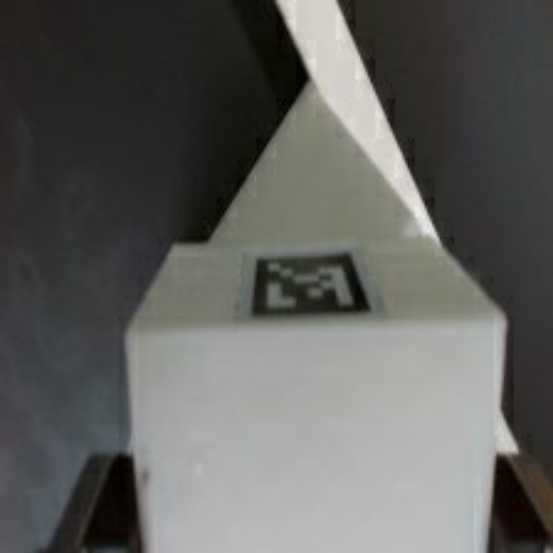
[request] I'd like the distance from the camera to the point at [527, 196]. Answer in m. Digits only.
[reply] 0.236
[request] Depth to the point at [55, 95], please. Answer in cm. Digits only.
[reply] 21.4
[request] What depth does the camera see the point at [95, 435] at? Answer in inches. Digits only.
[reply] 10.0
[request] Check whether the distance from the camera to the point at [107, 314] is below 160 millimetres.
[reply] No
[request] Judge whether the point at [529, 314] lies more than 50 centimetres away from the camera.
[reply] No
